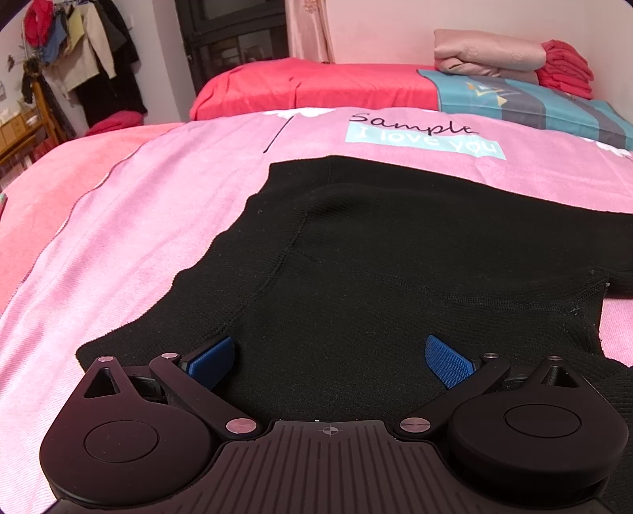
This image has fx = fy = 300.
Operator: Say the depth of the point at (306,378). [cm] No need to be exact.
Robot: The point at (306,378) sits about 13cm away.
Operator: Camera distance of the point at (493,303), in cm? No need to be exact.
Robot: It's roughly 15cm from the lens.
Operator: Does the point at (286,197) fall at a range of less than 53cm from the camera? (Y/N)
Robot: Y
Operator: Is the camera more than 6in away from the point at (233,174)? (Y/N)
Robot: Y
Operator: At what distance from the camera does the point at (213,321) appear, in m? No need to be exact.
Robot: Roughly 0.16m from the viewpoint.
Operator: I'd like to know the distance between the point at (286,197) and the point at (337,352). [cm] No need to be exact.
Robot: approx 15cm
